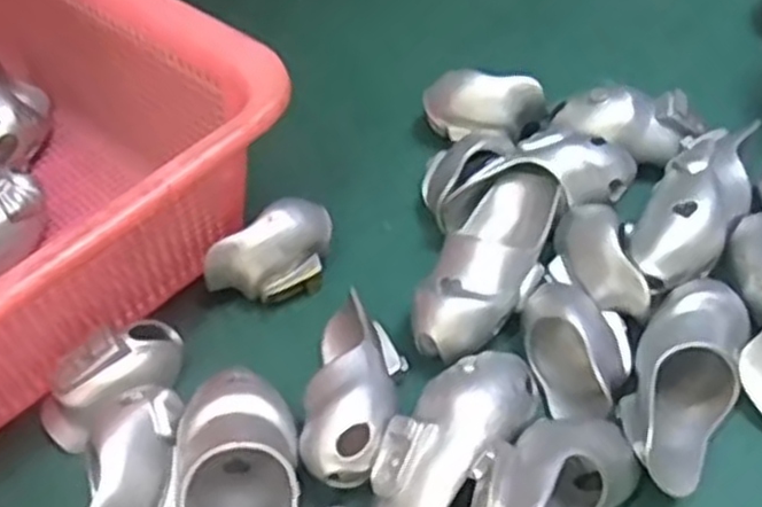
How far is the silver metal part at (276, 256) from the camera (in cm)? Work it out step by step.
Edge pixels: (210, 292), (329, 213)
True size: about 6.0 cm
Size in pixels = sqrt((329 - 210)^2 + (292 - 213)^2) = 143 px
Focal length: about 900 px
Depth = focal length * true size / size in pixels = 900 * 6.0 / 143 = 37.8 cm
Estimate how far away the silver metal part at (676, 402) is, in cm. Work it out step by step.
Edge pixels: (718, 280), (656, 486)
True size: about 7.9 cm
Size in pixels = sqrt((718 - 656)^2 + (486 - 280)^2) = 215 px
Depth = focal length * true size / size in pixels = 900 * 7.9 / 215 = 33.1 cm
